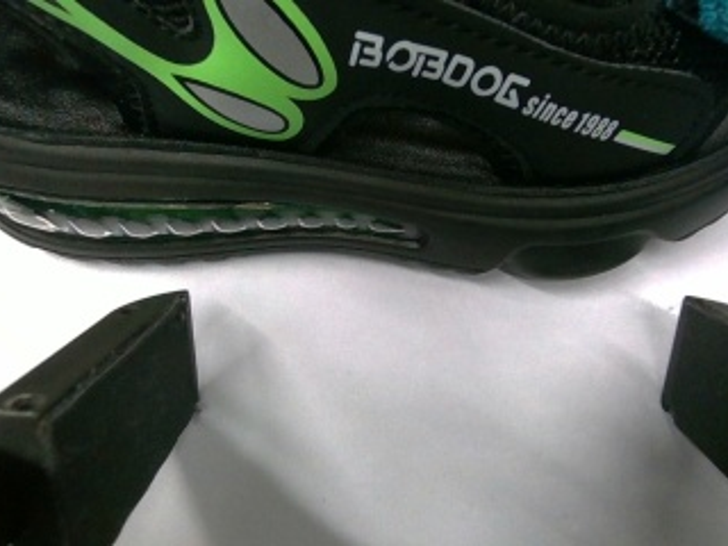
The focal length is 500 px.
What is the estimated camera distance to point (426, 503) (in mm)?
100

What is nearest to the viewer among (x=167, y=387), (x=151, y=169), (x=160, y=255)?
(x=167, y=387)

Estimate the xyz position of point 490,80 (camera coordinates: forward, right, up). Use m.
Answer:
(0.075, 0.020, 0.030)

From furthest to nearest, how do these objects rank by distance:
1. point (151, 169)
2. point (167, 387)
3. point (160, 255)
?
point (160, 255) > point (151, 169) > point (167, 387)

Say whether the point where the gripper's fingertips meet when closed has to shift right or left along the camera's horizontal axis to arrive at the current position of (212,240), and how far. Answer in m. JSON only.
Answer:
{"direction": "left", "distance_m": 0.045}

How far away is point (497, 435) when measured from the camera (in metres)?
0.102

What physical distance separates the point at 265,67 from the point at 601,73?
5.2 centimetres

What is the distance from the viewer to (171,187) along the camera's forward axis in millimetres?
94

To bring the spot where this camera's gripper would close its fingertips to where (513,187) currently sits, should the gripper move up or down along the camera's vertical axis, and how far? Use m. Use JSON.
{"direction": "up", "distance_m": 0.022}

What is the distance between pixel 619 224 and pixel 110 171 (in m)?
0.096

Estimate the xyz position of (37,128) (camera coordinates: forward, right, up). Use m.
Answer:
(0.092, -0.060, 0.026)

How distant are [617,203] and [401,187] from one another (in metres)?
0.040

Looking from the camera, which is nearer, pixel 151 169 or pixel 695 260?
pixel 151 169

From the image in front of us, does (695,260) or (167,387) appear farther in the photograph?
(695,260)

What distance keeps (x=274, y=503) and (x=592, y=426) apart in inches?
2.67

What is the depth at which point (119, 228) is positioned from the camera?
10.6 centimetres

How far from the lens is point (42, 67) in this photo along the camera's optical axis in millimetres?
94

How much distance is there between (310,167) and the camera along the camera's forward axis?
90mm

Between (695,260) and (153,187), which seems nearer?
(153,187)

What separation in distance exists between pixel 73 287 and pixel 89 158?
0.131 ft

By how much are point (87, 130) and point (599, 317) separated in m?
0.112

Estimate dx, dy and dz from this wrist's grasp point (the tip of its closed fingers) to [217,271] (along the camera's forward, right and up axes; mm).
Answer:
(5, -47, 7)

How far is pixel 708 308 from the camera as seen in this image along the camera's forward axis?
0.078 metres

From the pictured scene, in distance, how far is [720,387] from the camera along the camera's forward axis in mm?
74

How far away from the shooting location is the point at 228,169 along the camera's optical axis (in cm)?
9.0

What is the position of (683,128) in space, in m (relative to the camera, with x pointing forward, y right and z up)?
(0.083, 0.055, 0.025)

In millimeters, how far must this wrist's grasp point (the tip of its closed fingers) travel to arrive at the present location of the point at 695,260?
69
